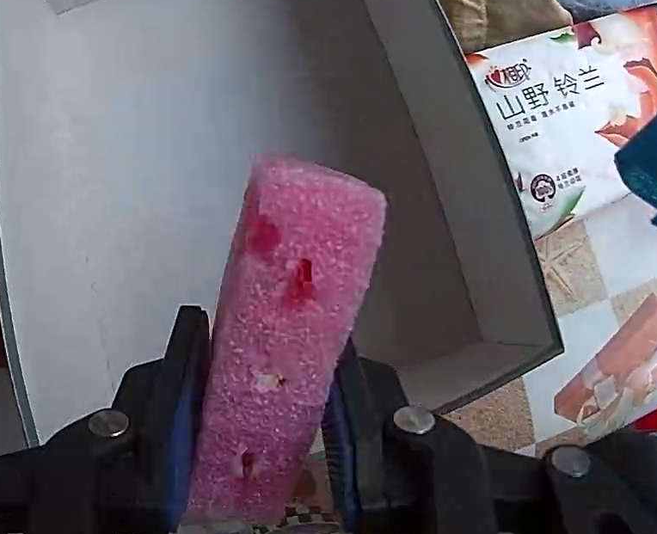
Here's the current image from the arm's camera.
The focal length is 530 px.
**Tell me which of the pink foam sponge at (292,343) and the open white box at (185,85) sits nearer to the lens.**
pink foam sponge

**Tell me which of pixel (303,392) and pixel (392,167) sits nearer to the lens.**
pixel (303,392)

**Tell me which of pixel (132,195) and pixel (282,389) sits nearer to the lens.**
pixel (282,389)

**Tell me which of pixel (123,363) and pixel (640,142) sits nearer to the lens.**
pixel (640,142)

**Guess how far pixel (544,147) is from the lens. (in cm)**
22.7

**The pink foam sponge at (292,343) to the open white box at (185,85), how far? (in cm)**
24.9

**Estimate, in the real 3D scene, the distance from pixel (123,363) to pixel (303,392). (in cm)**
21.5

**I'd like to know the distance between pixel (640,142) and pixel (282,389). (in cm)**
9.2

